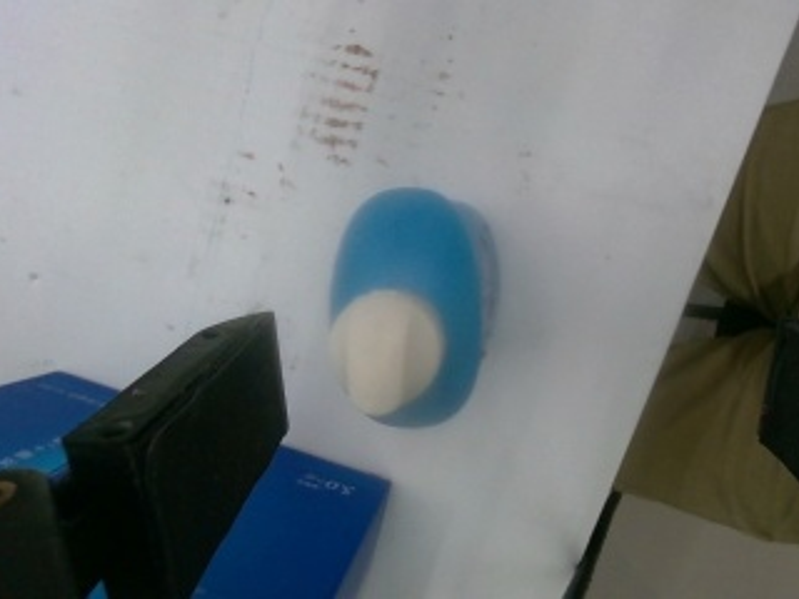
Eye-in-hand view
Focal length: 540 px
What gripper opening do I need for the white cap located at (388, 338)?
~31 mm
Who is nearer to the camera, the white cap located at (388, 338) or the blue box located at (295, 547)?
the white cap
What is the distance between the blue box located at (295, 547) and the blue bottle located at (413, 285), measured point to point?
~183 mm
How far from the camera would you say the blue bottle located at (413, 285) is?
~167 mm
